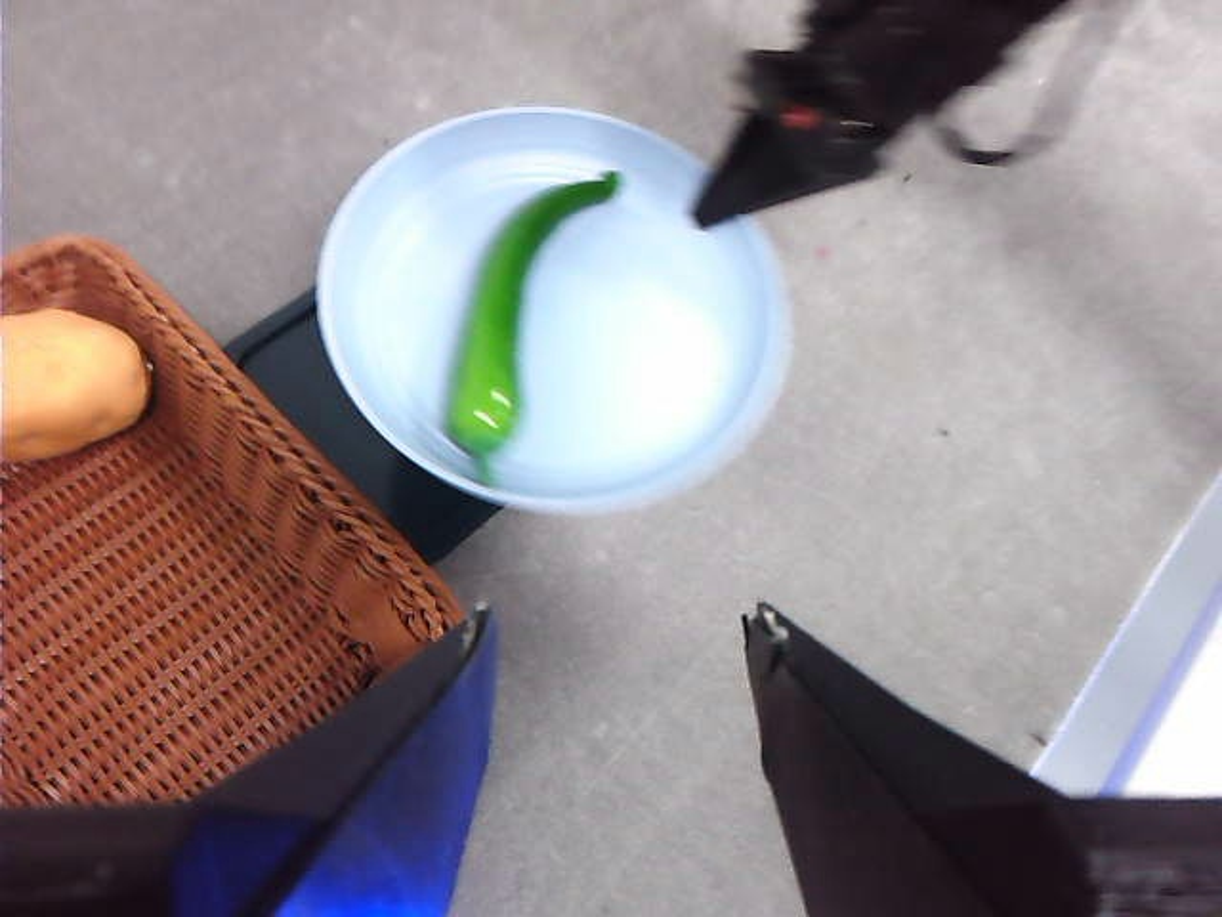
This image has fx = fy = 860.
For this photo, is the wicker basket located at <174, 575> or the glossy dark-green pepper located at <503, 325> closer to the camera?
The glossy dark-green pepper
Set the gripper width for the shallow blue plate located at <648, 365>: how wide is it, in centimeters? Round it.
Approx. 18 cm
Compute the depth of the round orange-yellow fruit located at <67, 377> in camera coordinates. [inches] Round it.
Approx. 15 in
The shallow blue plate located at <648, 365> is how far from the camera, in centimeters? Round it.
Approx. 35 cm
